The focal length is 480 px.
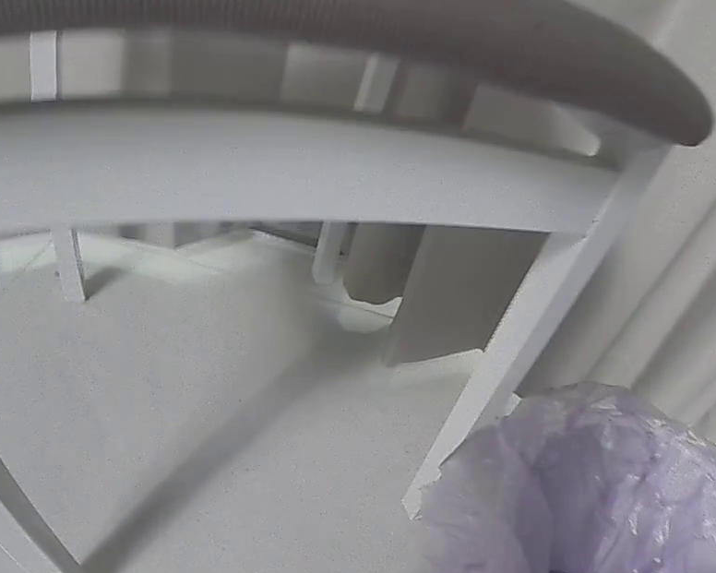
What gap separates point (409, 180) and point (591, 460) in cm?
24.3

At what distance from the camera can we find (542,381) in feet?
1.798

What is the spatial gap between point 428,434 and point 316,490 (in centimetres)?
15.7

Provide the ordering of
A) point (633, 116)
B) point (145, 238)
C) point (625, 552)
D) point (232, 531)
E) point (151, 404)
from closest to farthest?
point (633, 116) < point (625, 552) < point (232, 531) < point (151, 404) < point (145, 238)

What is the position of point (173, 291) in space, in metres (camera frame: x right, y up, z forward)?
(-0.247, -0.001, 0.646)

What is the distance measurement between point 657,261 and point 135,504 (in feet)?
1.827

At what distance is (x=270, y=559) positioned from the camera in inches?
15.62

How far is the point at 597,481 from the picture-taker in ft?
0.977

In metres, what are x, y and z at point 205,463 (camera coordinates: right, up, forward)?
(-0.159, -0.171, 0.461)

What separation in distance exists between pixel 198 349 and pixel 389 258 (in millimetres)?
263

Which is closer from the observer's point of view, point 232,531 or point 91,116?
point 91,116

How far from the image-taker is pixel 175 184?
0.507ft

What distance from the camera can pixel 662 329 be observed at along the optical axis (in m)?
0.498

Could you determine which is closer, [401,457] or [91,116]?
[91,116]

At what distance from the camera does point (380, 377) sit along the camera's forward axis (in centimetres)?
60.2

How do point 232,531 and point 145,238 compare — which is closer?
point 232,531

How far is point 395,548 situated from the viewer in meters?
0.426

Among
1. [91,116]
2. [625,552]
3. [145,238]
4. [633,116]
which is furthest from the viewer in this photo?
[145,238]

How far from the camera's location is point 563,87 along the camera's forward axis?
5.87 inches

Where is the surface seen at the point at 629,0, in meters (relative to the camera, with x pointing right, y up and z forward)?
(0.211, 0.253, 0.339)

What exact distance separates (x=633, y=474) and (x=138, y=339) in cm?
54.8

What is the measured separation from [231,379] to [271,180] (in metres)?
0.427

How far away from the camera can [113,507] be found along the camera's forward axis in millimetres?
406
